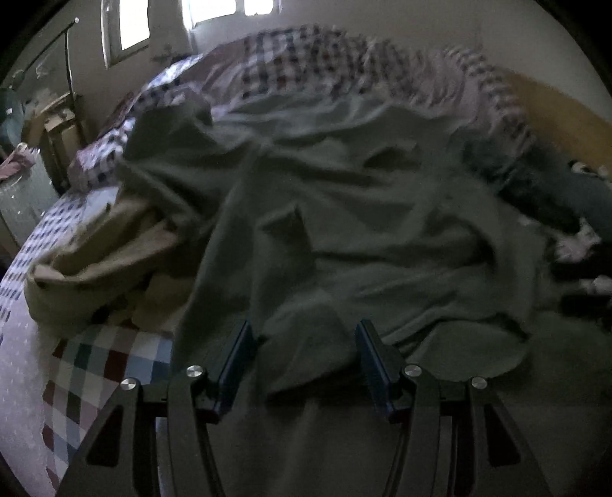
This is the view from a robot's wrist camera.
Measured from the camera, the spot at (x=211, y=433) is 0.102 m away.
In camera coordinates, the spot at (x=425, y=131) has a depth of 0.372 m.
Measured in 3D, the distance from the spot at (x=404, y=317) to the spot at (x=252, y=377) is 0.101 m.
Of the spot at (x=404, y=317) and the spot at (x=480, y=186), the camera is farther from the spot at (x=480, y=186).
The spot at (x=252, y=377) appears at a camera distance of 0.119 m.
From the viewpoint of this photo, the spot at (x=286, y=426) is 0.106 m away.
